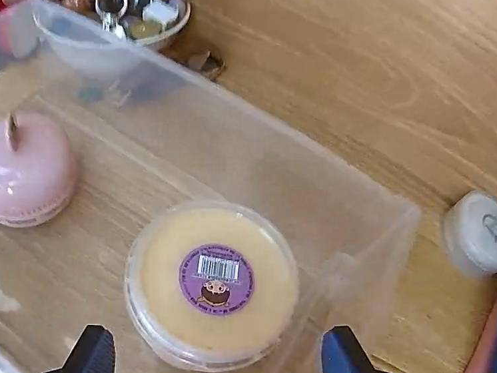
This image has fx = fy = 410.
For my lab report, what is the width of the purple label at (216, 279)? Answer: around 29 millimeters
